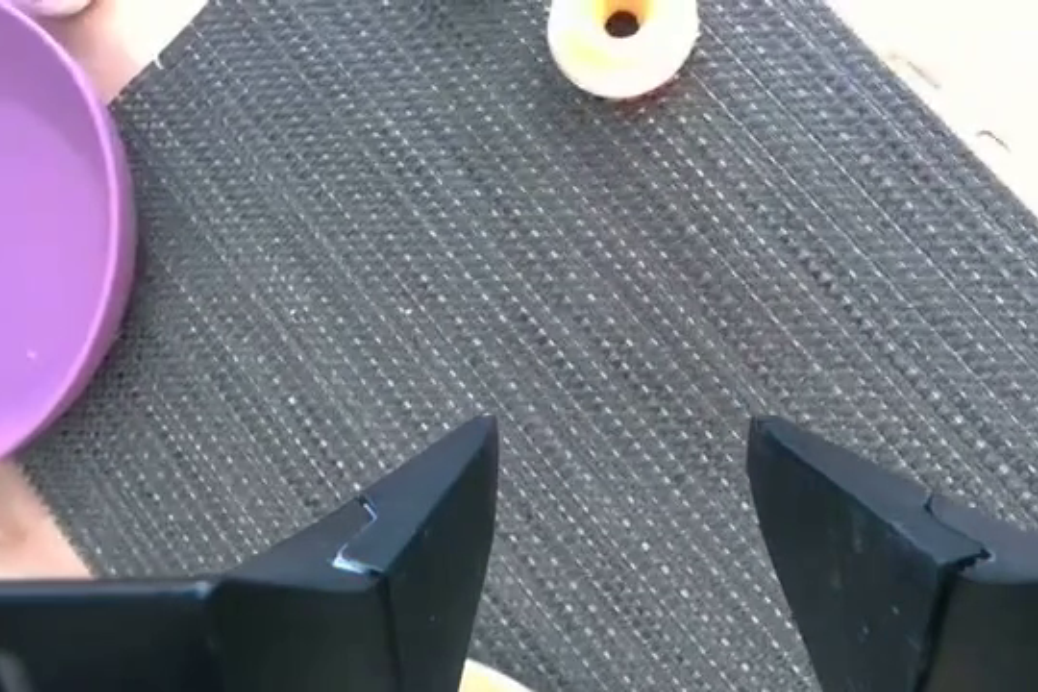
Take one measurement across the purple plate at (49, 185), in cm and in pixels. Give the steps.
Real size ≈ 14.2 cm
Edges: (49, 37), (49, 423)
Size in pixels = 423 − 37 = 386 px
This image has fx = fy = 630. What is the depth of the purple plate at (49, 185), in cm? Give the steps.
Depth = focal length × real size ÷ size in pixels = 630 × 14.2 ÷ 386 = 23.2 cm
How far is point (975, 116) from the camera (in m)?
0.20
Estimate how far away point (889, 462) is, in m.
0.21
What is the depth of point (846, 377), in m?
0.21
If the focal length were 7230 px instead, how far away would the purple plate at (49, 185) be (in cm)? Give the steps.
Depth = focal length × real size ÷ size in pixels = 7230 × 14.2 ÷ 386 = 266.0 cm
